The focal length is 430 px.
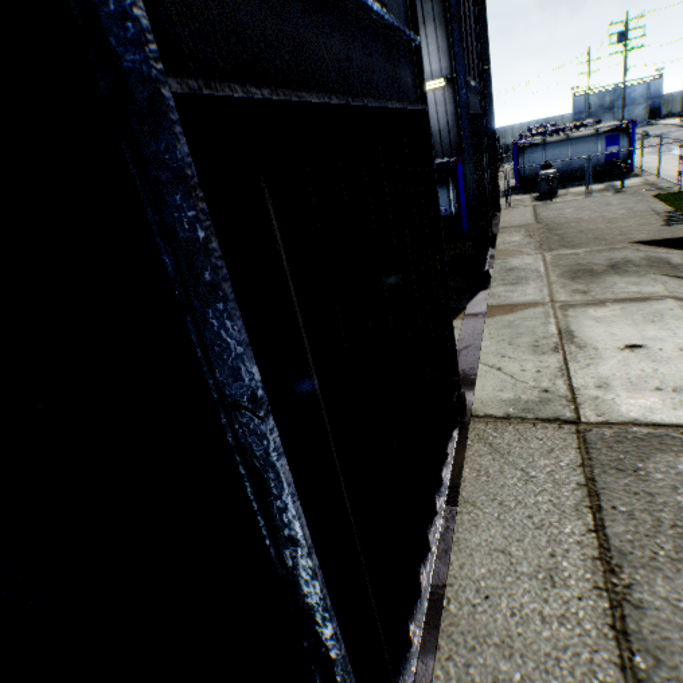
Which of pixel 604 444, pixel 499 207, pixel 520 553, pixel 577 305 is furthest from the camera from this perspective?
pixel 499 207

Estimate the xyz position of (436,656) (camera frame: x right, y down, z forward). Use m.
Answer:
(0.82, 2.70, 3.78)

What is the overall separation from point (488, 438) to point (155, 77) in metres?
5.92

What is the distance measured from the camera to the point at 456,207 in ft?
55.9

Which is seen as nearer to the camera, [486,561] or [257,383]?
[257,383]

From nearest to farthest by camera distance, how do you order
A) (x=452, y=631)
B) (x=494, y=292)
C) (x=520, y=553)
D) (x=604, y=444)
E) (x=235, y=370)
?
1. (x=235, y=370)
2. (x=452, y=631)
3. (x=520, y=553)
4. (x=604, y=444)
5. (x=494, y=292)

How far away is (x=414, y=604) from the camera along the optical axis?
13.5 feet

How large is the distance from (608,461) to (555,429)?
812mm

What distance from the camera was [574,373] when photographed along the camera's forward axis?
7089mm

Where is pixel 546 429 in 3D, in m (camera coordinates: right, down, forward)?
(2.89, 1.23, 6.01)

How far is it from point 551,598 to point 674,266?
33.5 ft

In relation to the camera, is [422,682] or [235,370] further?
[422,682]

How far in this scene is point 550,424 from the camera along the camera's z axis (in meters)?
6.10

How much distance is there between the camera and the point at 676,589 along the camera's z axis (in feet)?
12.5

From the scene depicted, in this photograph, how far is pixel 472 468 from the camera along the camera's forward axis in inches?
223

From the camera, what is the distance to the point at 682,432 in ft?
17.8

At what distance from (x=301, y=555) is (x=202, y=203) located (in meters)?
1.60

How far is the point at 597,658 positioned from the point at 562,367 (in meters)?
4.68

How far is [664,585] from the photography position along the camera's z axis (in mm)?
3867

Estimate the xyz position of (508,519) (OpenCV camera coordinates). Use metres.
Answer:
(1.88, 1.99, 4.84)

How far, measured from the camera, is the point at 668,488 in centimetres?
474

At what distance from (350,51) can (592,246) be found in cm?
1253
